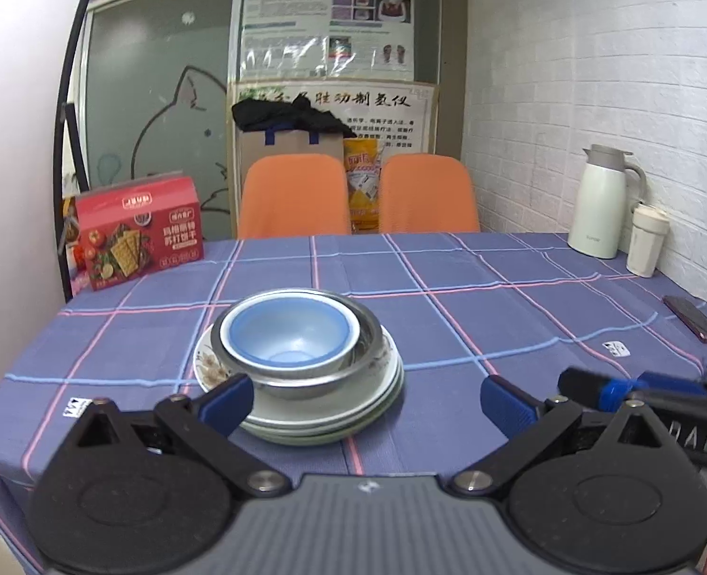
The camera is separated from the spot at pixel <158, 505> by 47mm.
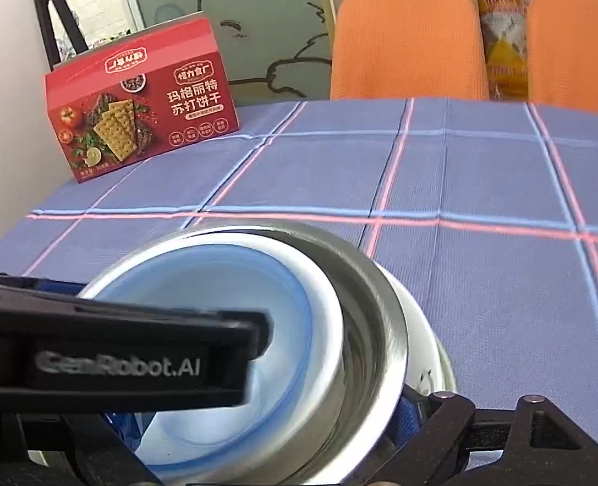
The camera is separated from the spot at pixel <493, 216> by 276mm.
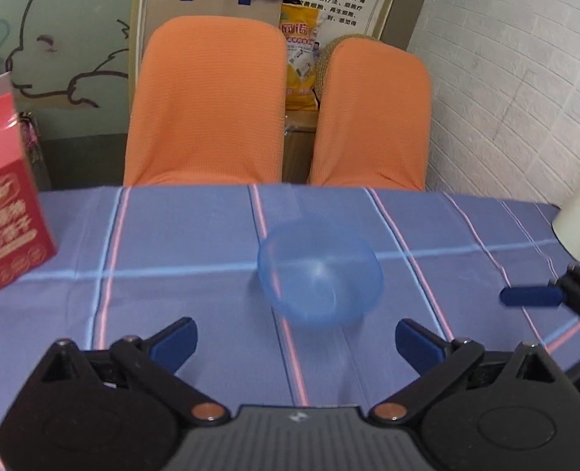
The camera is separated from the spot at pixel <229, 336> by 225mm.
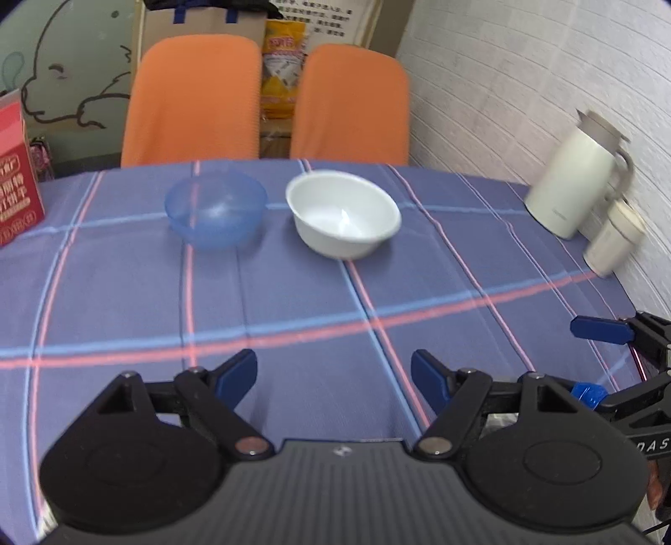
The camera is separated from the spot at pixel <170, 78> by 565mm.
